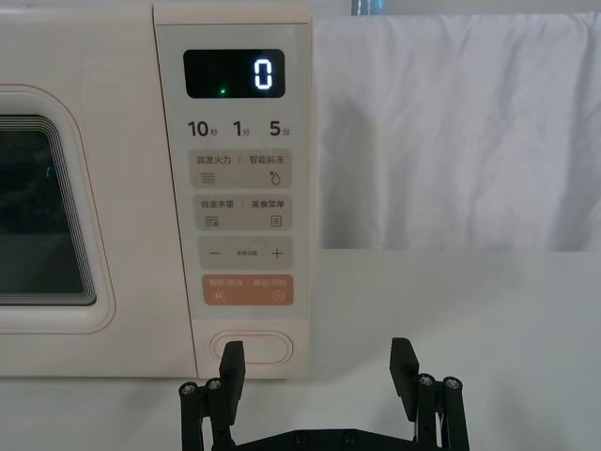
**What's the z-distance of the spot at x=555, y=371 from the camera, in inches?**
11.9 inches.

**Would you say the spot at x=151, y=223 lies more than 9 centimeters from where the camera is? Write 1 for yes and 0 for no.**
1

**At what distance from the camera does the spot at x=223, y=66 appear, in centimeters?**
19.3 centimeters.

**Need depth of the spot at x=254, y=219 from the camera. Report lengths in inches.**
8.8 inches.

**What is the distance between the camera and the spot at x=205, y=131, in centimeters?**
20.5 centimeters.

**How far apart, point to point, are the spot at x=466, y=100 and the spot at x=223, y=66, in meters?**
0.445 meters.

